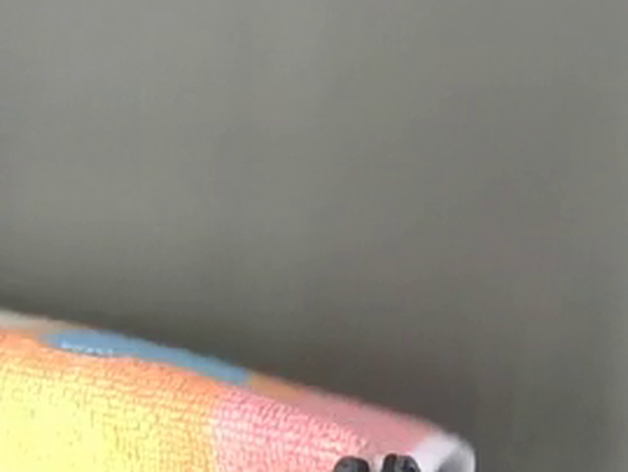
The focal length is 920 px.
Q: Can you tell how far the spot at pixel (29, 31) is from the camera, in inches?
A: 10.7
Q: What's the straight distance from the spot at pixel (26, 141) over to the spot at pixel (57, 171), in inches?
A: 0.6
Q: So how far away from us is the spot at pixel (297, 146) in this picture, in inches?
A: 9.1
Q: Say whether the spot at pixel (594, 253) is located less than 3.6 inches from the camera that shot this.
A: No.
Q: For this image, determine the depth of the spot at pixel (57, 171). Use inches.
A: 10.2
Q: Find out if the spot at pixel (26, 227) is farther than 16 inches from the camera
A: No.
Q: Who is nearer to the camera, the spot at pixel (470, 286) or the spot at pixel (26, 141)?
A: spot at pixel (470, 286)
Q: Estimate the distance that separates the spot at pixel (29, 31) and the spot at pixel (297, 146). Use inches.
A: 3.6
